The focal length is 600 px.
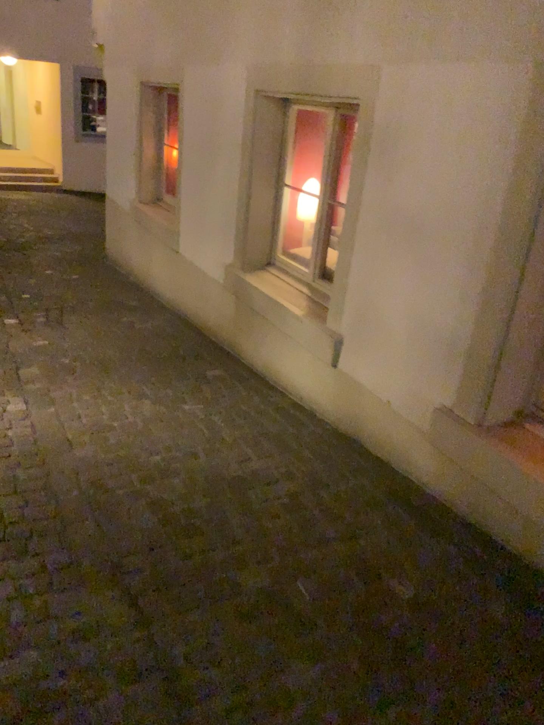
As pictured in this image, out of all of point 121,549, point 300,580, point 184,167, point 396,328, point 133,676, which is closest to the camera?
point 133,676

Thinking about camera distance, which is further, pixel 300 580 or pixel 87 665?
pixel 300 580

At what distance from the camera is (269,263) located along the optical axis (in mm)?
3828

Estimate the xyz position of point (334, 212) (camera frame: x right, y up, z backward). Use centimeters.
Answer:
(34, 76, -324)

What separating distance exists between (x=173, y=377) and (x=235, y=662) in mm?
2109

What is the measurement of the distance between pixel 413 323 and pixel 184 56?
3.06 meters

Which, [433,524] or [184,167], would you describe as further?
[184,167]

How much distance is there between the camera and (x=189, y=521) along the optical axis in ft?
7.07

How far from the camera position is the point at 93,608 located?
1.72 meters

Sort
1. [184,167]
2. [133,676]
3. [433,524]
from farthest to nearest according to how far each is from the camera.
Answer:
1. [184,167]
2. [433,524]
3. [133,676]

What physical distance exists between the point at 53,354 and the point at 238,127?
1804mm

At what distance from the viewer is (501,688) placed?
4.99 ft

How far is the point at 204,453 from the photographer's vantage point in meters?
2.65

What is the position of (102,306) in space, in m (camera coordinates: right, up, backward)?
(-1.37, 0.40, -4.90)

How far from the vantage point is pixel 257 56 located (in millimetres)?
3375

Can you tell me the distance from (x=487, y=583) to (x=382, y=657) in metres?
0.47

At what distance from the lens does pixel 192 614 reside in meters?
1.72

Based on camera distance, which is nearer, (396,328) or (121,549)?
(121,549)

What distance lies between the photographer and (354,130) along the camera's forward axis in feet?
8.81

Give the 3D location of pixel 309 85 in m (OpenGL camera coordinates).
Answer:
(0.18, 1.31, -2.94)

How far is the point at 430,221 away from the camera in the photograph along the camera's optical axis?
2252 millimetres

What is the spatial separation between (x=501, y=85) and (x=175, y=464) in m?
1.85

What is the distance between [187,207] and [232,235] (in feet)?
2.84
